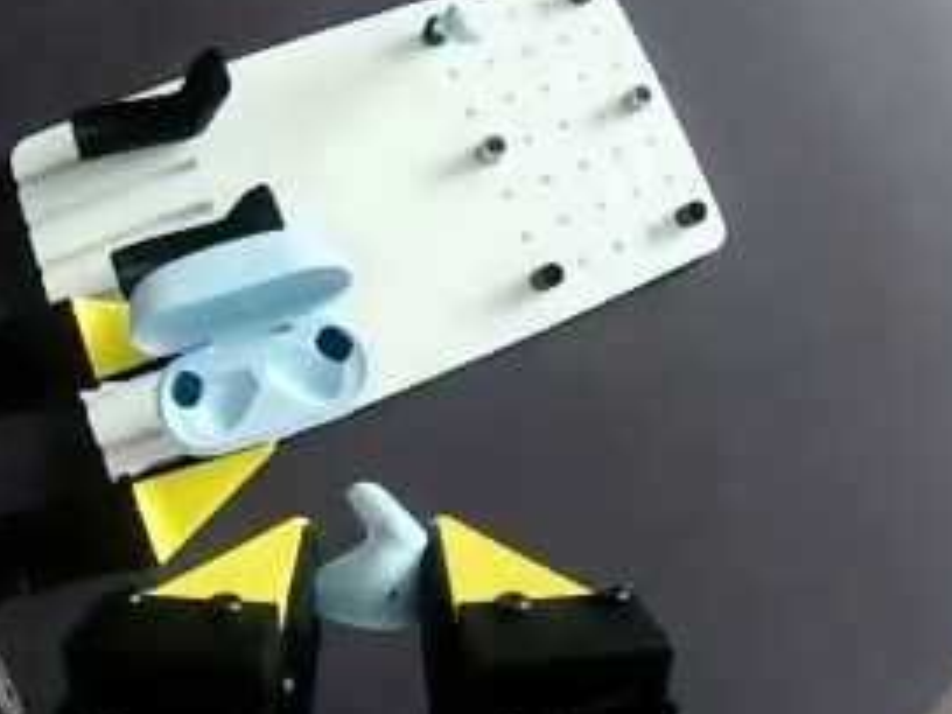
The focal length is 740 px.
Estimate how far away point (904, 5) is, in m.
0.394
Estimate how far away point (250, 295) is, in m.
0.148
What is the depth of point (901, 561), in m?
0.323
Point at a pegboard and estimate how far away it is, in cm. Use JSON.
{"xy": [362, 120], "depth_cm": 31.8}
